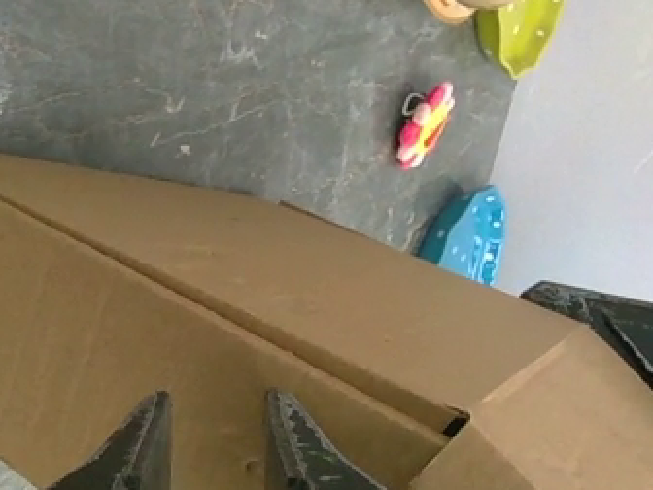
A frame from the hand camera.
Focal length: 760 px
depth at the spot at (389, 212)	60.8 cm.
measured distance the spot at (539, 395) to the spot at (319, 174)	31.6 cm.
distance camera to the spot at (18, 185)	21.5 cm.
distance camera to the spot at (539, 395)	19.4 cm.
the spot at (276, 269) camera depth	22.3 cm.
